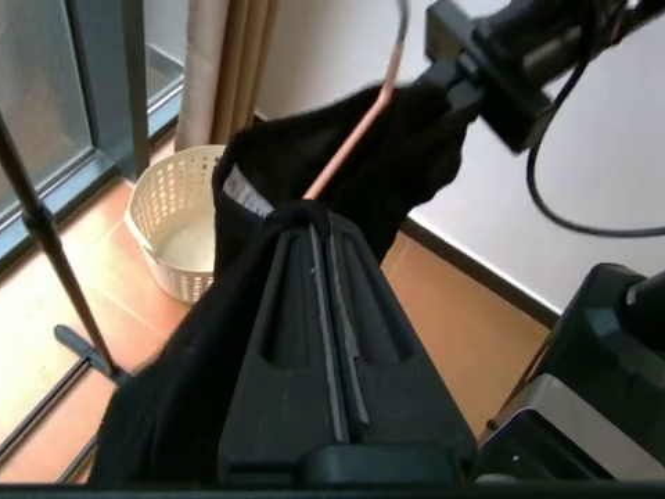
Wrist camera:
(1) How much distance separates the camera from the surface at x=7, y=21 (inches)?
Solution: It's roughly 35.5 inches from the lens.
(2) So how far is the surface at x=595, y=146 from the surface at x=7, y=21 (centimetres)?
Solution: I'd say 142.2 centimetres.
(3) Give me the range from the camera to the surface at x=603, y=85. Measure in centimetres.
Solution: 110.1 centimetres from the camera.
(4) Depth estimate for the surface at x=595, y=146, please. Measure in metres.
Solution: 1.205 metres or so.
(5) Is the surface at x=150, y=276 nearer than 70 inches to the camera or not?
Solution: Yes.
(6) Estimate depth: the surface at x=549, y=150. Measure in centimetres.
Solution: It's about 126.6 centimetres away.
